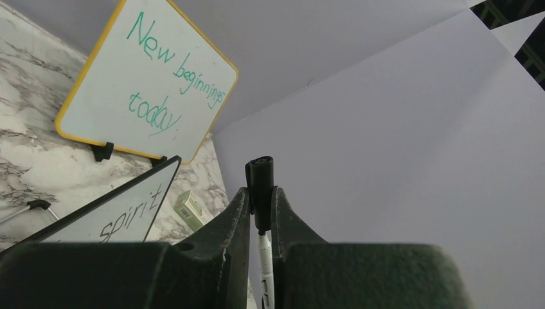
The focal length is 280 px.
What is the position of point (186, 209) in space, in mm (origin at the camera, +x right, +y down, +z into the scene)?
(-204, 119, 640)

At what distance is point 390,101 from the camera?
0.86 m

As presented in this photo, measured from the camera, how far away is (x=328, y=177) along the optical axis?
870mm

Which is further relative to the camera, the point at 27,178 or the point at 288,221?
the point at 27,178

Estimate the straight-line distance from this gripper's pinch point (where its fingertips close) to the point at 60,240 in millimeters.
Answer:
168

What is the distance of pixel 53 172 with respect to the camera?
1.345 feet

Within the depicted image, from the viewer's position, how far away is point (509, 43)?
3.388 feet

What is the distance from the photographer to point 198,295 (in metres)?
0.04

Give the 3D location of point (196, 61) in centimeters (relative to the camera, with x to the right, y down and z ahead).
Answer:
(-16.4, -20.2, 58.2)

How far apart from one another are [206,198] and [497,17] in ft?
10.35

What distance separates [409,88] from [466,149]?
240 mm

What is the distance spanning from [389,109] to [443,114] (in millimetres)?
149

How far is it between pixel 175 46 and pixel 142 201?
324 mm

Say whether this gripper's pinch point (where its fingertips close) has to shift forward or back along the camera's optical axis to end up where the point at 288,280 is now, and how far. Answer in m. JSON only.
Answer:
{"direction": "back", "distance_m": 0.117}

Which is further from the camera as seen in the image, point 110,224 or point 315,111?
point 315,111

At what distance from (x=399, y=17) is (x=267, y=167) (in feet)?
2.81

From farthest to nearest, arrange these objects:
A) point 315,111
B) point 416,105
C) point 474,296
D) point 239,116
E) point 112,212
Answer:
point 239,116, point 315,111, point 416,105, point 474,296, point 112,212

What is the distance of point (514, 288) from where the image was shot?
2.132 feet

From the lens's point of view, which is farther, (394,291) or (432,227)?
(432,227)

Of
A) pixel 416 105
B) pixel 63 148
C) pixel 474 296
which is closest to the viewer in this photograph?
pixel 63 148

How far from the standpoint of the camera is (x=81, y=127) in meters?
0.44

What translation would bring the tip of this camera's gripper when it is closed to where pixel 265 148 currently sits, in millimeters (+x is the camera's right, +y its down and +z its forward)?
(-28, -52, 822)

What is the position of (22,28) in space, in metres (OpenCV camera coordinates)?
(-0.426, -0.219, 0.466)

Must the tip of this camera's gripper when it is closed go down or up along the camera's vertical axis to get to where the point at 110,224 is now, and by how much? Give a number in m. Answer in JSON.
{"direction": "down", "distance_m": 0.048}

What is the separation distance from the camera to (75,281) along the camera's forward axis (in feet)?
0.10

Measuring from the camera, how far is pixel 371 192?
2.677 ft

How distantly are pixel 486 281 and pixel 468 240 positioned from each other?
9.9 cm
